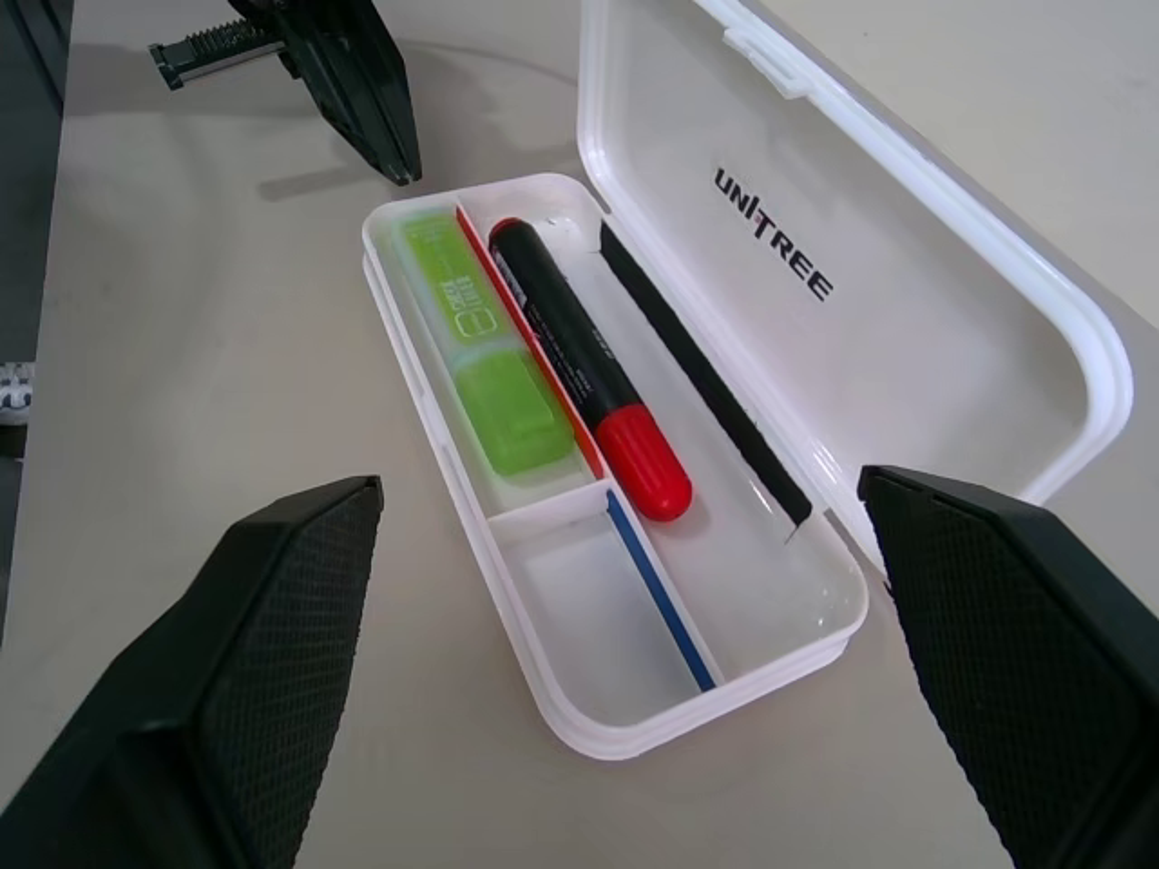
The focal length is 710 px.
Question: Which way does the lime-green highlighter @ <475, 344> have to go in the picture to reach the white hinged plastic pencil case @ <660, 712>? Up or down? Format: JSON
Answer: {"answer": "down"}

Question: Is the black-barrelled red marker @ <584, 368> under 4 cm wide? Format: JSON
Answer: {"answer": true}

Question: Considering only the image's vertical axis, to reach the white hinged plastic pencil case @ <660, 712>, which way does the black-barrelled red marker @ <584, 368> need to move? Format: JSON
Answer: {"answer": "down"}

Question: I'm trying to figure out the layout here. Is the lime-green highlighter @ <475, 344> on the left or the right of the white hinged plastic pencil case @ <660, 712> in the photo? Format: JSON
Answer: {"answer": "left"}

